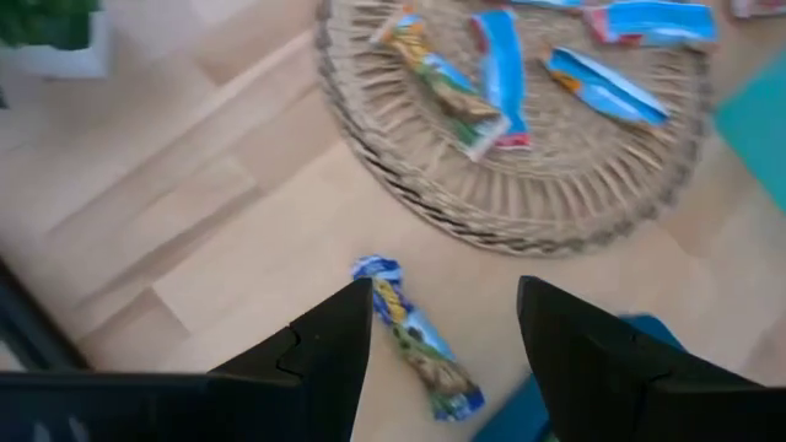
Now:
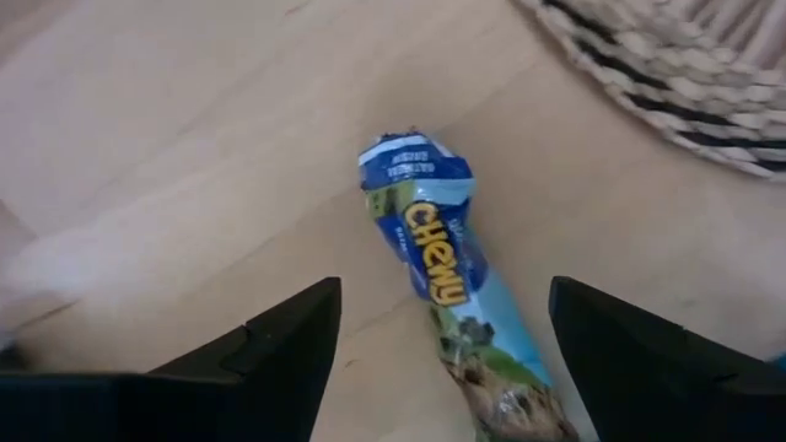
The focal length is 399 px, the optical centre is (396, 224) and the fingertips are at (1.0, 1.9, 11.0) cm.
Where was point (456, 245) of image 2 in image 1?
[399, 295]
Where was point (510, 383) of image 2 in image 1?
[438, 362]
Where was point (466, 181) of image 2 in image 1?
[398, 269]
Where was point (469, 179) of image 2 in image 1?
[399, 269]
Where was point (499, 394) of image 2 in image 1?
[434, 368]
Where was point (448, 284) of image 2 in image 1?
[399, 313]
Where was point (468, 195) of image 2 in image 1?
[400, 275]
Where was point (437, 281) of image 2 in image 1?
[394, 312]
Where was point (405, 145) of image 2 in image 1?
[371, 261]
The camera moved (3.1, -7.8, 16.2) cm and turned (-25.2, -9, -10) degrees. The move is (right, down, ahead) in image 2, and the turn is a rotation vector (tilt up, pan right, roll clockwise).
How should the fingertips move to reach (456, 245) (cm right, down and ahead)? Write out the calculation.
Match in image 1: (399, 295)
Lens distortion: small
With the camera's turn undone = (399, 295) rotated by (25.2, 9, 10) degrees = (467, 122)
Shift in y = 122 - 245 = -123 px
Pixels from centre = 122 - 224 = -102 px
Depth = (focal length * move down - pixels from centre * move ahead) / shift = (399 * (-7.8) - (-102) * 16.2) / (-123) = (-3112.2 - (-1652.4)) / (-123) = -1459.8 / (-123) = 11.9 cm
Right of the camera = (x - centre x) * depth / focal length = (456 - 396) * 11.9 / 399 = 1.8 cm
Down from the camera = (y - centre y) * depth / focal length = (245 - 224) * 11.9 / 399 = 0.6 cm
From the fingertips = (right, down, depth) - fingertips = (1.8, 0.6, 11.9) - (1.0, 1.9, 11.0) = (0.8, -1.3, 0.9) cm
Is that point where the fingertips would close? maybe
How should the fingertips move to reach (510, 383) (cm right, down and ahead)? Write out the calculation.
Match in image 1: (438, 362)
Lens distortion: small
With the camera's turn undone = (438, 362) rotated by (25.2, 9, 10) degrees = (491, 193)
Shift in y = 193 - 383 = -190 px
Pixels from centre = 193 - 224 = -31 px
Depth = (focal length * move down - pixels from centre * move ahead) / shift = (399 * (-7.8) - (-31) * 16.2) / (-190) = (-3112.2 - (-502.2)) / (-190) = -2610 / (-190) = 13.7 cm
Right of the camera = (x - centre x) * depth / focal length = (510 - 396) * 13.7 / 399 = 3.9 cm
Down from the camera = (y - centre y) * depth / focal length = (383 - 224) * 13.7 / 399 = 5.5 cm
From the fingertips = (right, down, depth) - fingertips = (3.9, 5.5, 13.7) - (1.0, 1.9, 11.0) = (2.9, 3.6, 2.7) cm
Is that point where the fingertips would close? no
